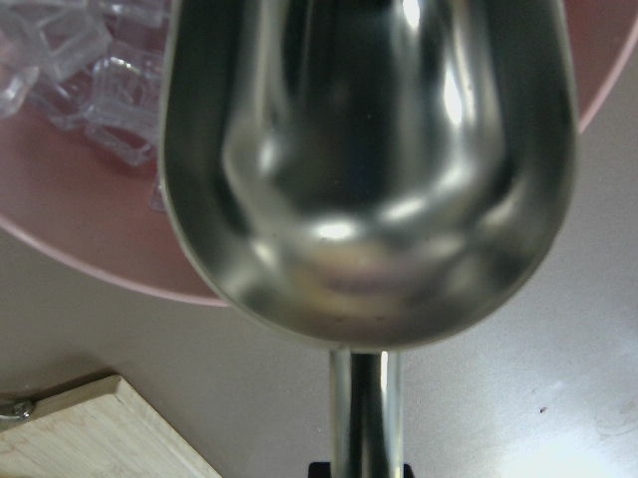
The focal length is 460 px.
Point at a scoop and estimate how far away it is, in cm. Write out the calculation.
Pixel: (368, 169)
Edge pixels: (180, 239), (553, 239)
Apparent size = 553 - 180 = 373 px
Actual size ≈ 10.0 cm
Distance = focal length × actual size / apparent size = 460 × 10.0 / 373 = 12.3 cm
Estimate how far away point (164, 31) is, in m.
0.14
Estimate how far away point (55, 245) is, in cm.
13.8
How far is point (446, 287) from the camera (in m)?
0.12
